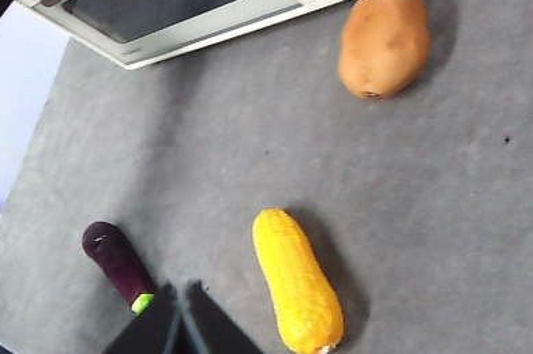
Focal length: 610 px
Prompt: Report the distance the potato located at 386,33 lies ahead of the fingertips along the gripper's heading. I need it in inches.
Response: 13.6

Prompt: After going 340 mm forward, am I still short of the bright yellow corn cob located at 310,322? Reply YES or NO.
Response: NO

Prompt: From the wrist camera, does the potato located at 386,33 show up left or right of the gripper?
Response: right

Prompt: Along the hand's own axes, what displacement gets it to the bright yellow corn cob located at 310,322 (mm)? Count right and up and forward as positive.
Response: 86, -174, 244

